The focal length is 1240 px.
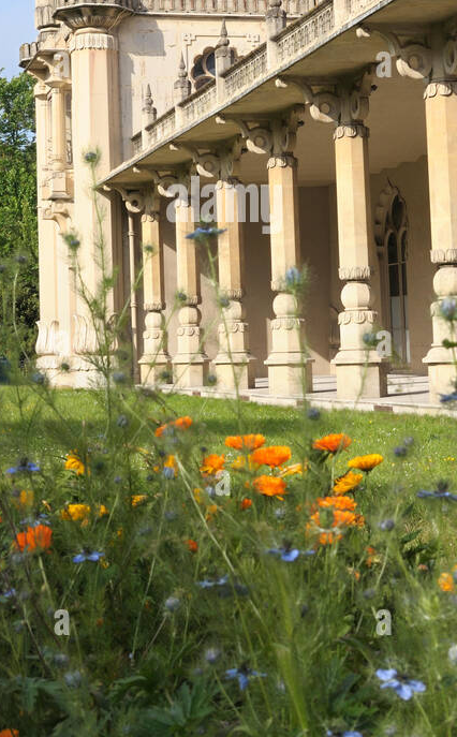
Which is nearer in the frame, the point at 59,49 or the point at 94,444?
the point at 94,444

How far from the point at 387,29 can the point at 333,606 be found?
510 inches

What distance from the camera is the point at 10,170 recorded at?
5826cm

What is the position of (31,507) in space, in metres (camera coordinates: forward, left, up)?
(3.51, 0.55, -0.39)

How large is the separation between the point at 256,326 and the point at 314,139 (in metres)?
9.12

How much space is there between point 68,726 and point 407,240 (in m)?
26.8

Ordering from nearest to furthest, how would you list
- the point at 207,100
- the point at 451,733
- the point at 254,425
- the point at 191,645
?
the point at 451,733 → the point at 191,645 → the point at 254,425 → the point at 207,100

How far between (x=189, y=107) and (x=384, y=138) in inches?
162

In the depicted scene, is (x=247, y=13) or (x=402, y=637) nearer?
(x=402, y=637)

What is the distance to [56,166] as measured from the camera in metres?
36.1

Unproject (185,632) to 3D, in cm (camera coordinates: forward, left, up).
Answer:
(309, 11, -64)

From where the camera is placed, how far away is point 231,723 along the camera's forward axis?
9.21ft

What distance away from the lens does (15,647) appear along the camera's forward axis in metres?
2.75

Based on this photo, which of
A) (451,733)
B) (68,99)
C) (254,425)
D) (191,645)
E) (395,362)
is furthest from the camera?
(68,99)

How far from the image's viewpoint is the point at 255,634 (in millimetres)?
2844

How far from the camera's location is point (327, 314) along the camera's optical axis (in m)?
33.3

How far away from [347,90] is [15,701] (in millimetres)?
16112

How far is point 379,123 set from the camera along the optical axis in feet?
76.2

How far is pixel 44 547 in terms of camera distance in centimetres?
316

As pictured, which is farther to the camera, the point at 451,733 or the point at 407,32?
the point at 407,32

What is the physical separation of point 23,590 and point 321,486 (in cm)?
81

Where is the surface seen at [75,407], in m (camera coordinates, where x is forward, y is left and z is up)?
(7.77, 0.95, -0.24)

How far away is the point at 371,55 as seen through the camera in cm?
1675
